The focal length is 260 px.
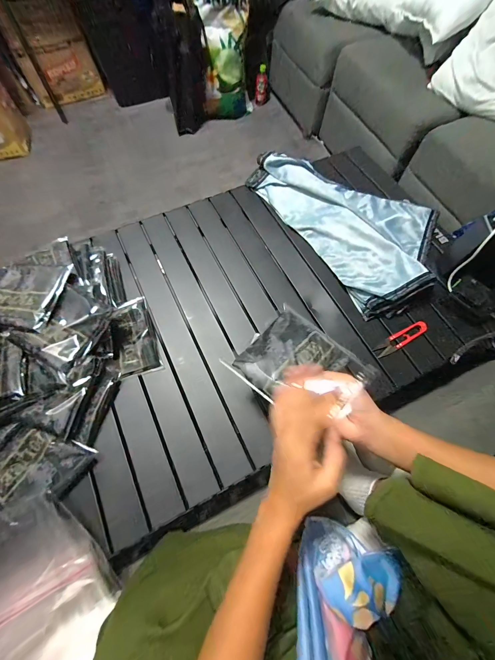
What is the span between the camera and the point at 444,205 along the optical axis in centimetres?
92.2

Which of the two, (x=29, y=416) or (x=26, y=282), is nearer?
(x=29, y=416)

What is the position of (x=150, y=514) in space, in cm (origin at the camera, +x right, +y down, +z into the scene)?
(-14.8, 28.1, 40.3)

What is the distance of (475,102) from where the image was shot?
0.843m

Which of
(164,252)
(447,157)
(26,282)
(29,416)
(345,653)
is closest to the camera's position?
(345,653)

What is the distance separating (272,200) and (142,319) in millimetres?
420

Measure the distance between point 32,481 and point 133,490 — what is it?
0.493 feet

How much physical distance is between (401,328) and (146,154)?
5.115ft

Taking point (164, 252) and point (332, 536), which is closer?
point (332, 536)

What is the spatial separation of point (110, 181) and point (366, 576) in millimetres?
1715

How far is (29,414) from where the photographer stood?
408 mm

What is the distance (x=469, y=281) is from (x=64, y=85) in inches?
82.21

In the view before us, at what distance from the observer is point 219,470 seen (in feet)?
1.404

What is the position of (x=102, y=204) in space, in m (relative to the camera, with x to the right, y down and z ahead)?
(-0.704, -0.606, 1.280)

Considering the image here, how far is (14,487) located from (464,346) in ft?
2.676

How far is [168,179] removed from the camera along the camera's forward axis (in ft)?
4.320

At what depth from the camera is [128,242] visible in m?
0.604

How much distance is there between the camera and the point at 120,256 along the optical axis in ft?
1.925

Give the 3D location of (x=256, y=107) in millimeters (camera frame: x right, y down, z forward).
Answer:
(56, -1312, 1560)

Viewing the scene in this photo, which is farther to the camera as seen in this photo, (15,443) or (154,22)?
(154,22)

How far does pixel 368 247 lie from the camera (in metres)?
0.567

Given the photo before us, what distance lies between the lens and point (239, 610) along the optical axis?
248mm

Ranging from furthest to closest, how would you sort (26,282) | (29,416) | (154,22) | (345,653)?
(154,22), (26,282), (29,416), (345,653)
